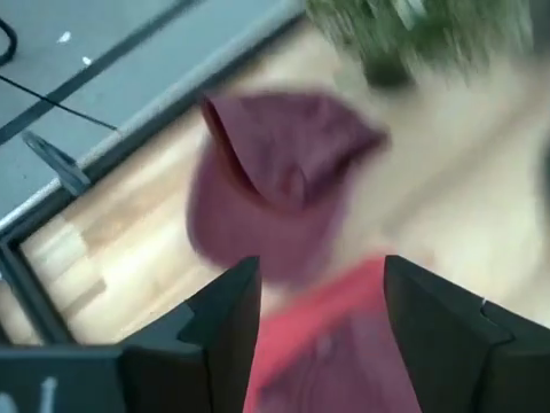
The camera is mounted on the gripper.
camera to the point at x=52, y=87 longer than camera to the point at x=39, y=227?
Yes
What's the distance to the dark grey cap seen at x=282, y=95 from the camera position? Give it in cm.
Not in frame
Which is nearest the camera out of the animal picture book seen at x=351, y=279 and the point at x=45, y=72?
Not in frame
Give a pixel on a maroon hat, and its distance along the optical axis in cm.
x=279, y=172, 41 cm
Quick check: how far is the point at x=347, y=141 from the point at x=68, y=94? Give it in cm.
~157 cm
